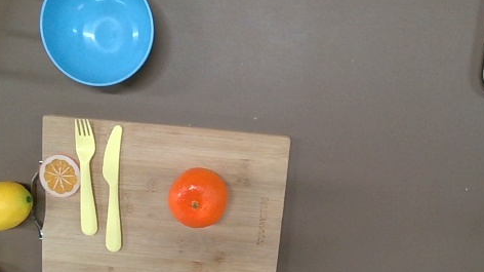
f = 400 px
Question: Before I do anything, I need to know how wide the orange located at (x=199, y=193) is. A rough figure will do. Don't use digits.
Answer: Three inches.

Question: Can you tell how far the orange located at (x=199, y=193) is from the camera? A rough figure will do. Don't use digits.
Answer: Nineteen inches.

